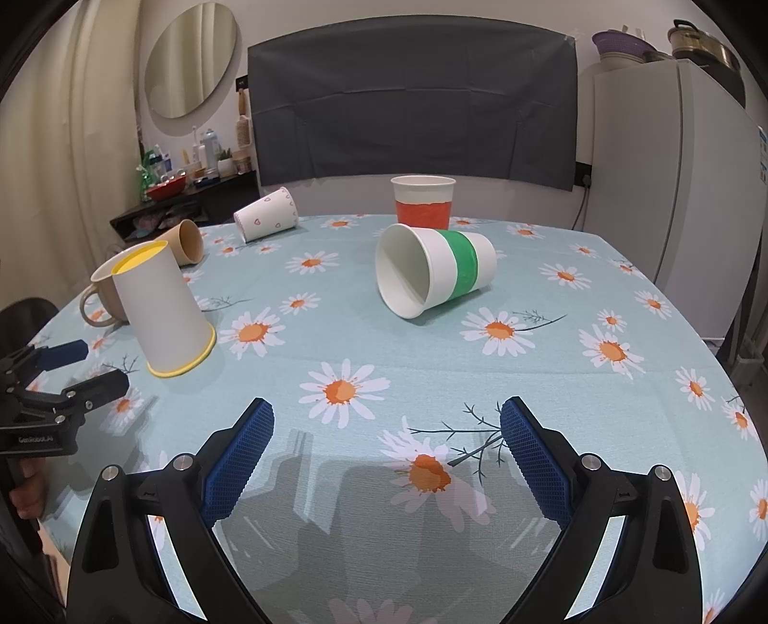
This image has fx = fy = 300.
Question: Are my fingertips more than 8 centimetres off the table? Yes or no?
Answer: No

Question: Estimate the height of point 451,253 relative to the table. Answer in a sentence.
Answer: Measured up from the table, point 451,253 is at 5.5 centimetres.

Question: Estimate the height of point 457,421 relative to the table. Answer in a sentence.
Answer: Relative to the table, the height of point 457,421 is 0.0 centimetres.

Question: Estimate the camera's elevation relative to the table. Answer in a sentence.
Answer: The camera is 14.0 centimetres above the table.

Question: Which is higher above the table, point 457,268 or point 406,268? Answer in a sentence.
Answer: Of point 457,268 and point 406,268, point 457,268 is higher.

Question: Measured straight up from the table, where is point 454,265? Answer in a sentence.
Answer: Point 454,265 is 4.7 centimetres above the table.

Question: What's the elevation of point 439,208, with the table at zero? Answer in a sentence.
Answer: Measured up from the table, point 439,208 is at 6.3 centimetres.

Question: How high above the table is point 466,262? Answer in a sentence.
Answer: Measured up from the table, point 466,262 is at 4.5 centimetres.

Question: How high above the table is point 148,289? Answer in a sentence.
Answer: Point 148,289 is 7.1 centimetres above the table.

